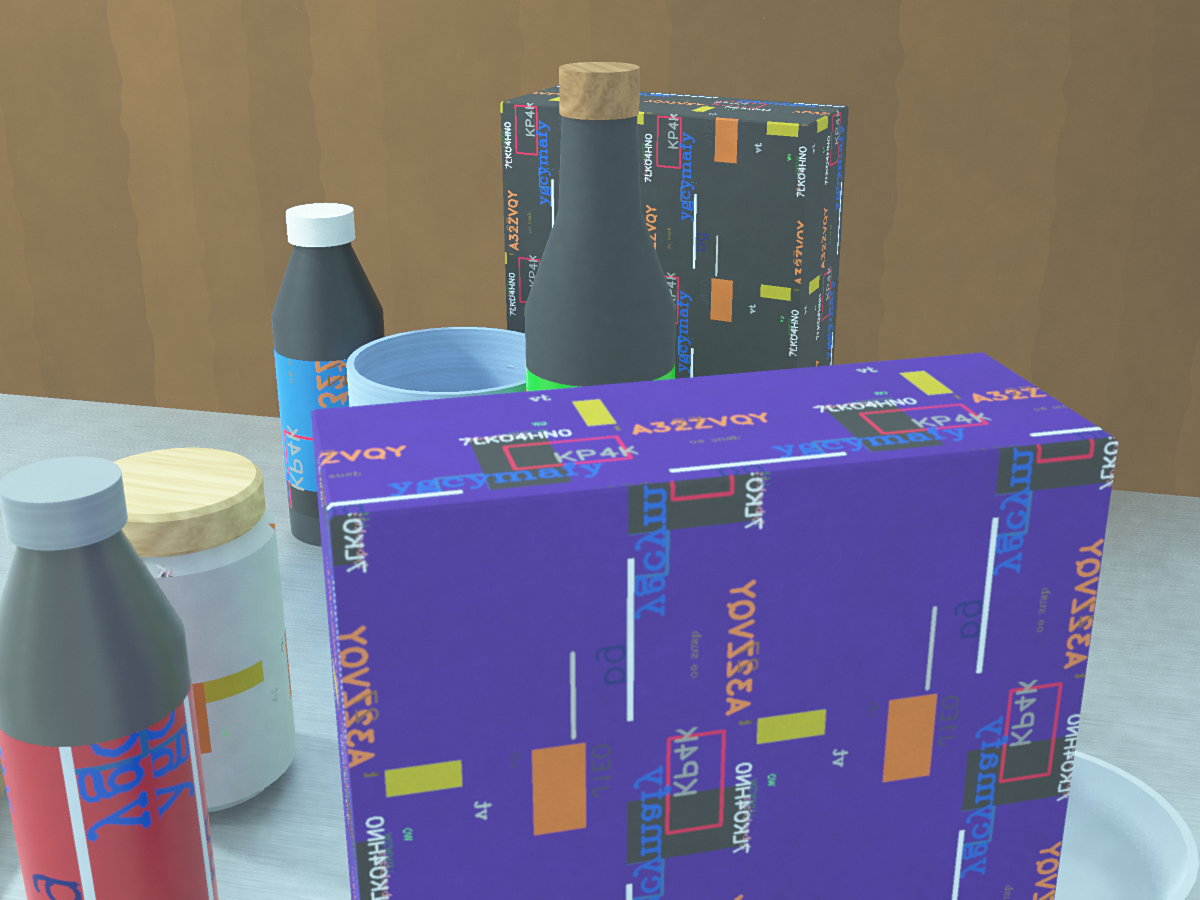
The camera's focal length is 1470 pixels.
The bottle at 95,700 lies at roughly 37.3 centimeters from the camera.
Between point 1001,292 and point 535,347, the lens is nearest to point 535,347.
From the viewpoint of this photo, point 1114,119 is 92.0 centimeters away.
